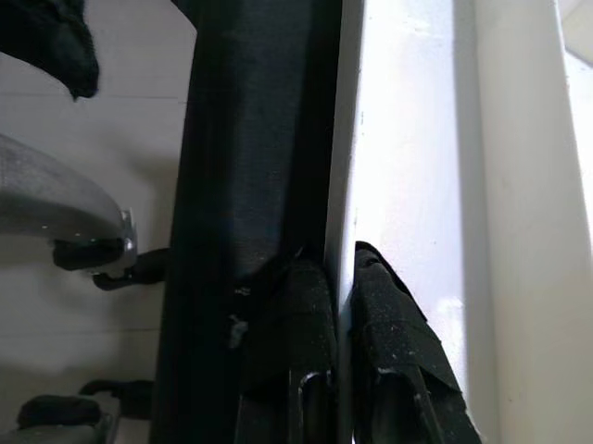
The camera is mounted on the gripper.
**Question:** Quick check: how far is the spot at (477,35) from the spot at (490,278)?
(a) 0.191 m
(b) 0.116 m
(c) 0.071 m
(d) 0.315 m
**Answer:** b

**Question:** please estimate depth for the spot at (485,317)
(a) 0.139 m
(b) 0.079 m
**Answer:** a

**Question:** Please determine how far apart the spot at (224,306) and the spot at (301,343) are.
(a) 0.038 m
(b) 0.069 m
**Answer:** b

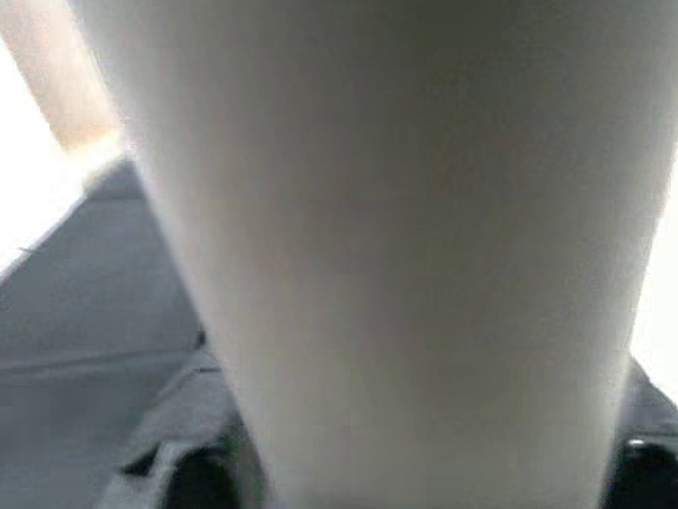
**Question:** Quick check: how far is the spot at (376,83) from the spot at (438,224)?
**Answer:** 0.013 m

**Question:** please estimate depth for the spot at (438,224)
(a) 0.010 m
(b) 0.041 m
(c) 0.026 m
(d) 0.016 m
**Answer:** b

**Question:** Please determine how far apart the spot at (653,72) and the spot at (248,5) are.
(a) 0.016 m
(b) 0.064 m
(c) 0.129 m
(d) 0.032 m
**Answer:** d

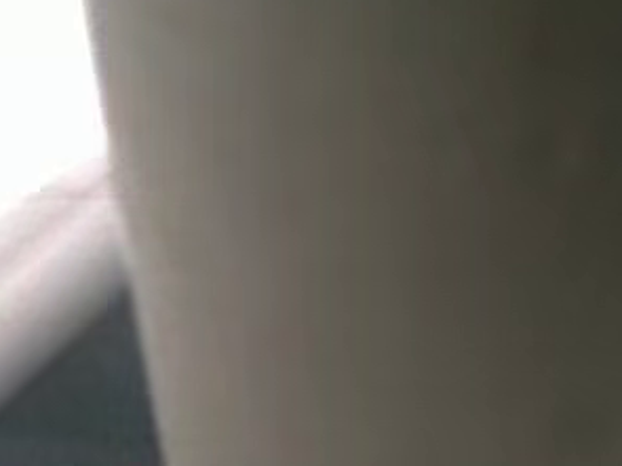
**Question:** Quick check: how far is the spot at (346,346) from the spot at (500,159)?
**Answer:** 0.013 m

**Question:** please estimate depth for the spot at (342,395)
(a) 0.046 m
(b) 0.021 m
**Answer:** a

**Question:** Please determine how far apart the spot at (589,76) and the spot at (336,435) are.
(a) 0.023 m
(b) 0.011 m
**Answer:** a

